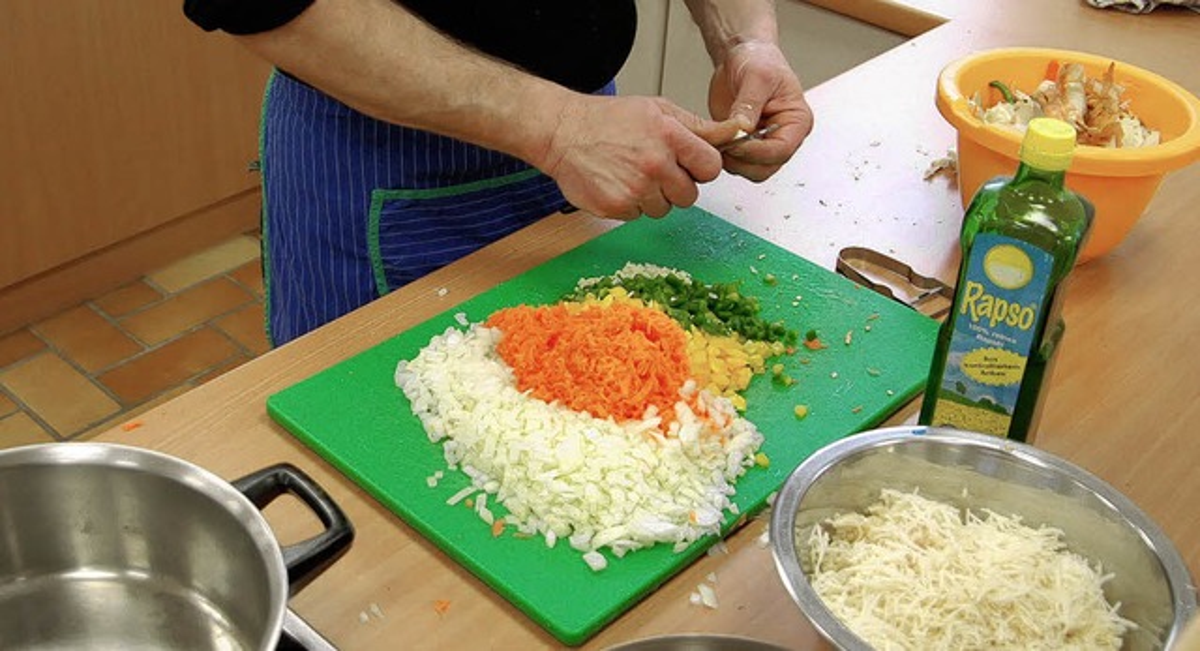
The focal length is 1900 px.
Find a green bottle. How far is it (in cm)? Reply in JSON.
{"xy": [1011, 291], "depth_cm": 148.8}
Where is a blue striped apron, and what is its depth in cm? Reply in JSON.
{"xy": [372, 205], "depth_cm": 194.0}
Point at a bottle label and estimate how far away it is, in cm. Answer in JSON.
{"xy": [992, 334], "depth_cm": 151.3}
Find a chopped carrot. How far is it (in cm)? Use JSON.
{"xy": [597, 357], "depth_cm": 162.3}
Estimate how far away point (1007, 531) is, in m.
1.465
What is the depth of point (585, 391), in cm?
160.3
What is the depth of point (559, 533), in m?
1.507
